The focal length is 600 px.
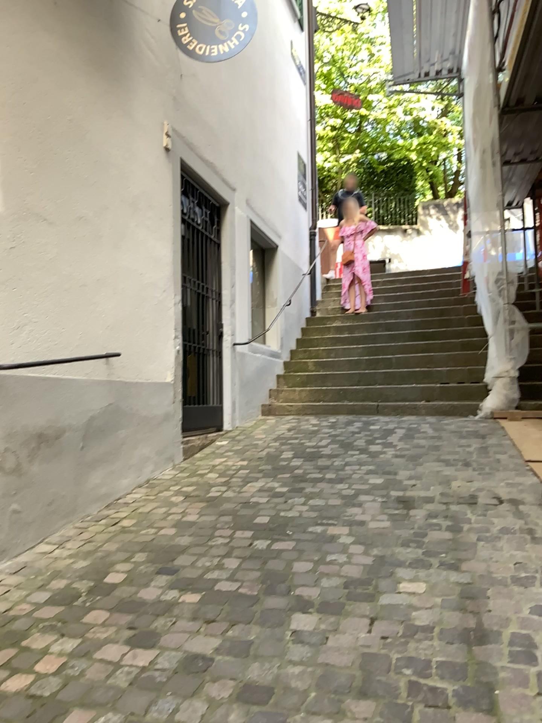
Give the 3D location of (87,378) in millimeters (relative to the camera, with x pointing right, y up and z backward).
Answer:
(-1022, -105, -3346)

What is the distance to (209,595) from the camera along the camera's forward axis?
86.7 inches

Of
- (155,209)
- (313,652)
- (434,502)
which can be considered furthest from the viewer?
(155,209)

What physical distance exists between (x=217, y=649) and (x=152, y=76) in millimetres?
3748

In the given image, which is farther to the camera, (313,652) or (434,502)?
(434,502)

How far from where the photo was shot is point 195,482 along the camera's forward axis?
3.76m

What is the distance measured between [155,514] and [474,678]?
196cm

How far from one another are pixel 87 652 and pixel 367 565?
1080 mm

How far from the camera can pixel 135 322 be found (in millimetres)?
3877

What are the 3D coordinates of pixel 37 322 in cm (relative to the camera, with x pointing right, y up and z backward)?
(-114, 18, -294)

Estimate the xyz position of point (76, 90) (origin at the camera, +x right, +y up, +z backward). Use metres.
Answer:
(-1.07, 1.47, -3.31)

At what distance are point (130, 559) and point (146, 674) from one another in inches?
35.3

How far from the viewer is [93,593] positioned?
2291 mm

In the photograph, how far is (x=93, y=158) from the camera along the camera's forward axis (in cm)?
345

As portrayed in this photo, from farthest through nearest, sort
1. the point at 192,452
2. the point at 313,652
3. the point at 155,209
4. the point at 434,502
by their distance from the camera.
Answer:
the point at 192,452, the point at 155,209, the point at 434,502, the point at 313,652

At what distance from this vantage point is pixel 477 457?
3.94 meters

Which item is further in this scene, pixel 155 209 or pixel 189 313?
pixel 189 313

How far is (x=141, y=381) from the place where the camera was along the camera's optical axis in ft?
12.9

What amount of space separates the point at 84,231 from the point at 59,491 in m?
1.41

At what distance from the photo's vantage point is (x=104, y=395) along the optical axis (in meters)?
3.51

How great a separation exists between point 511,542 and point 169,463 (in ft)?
7.85

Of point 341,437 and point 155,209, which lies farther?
point 341,437

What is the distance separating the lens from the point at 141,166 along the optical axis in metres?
4.01
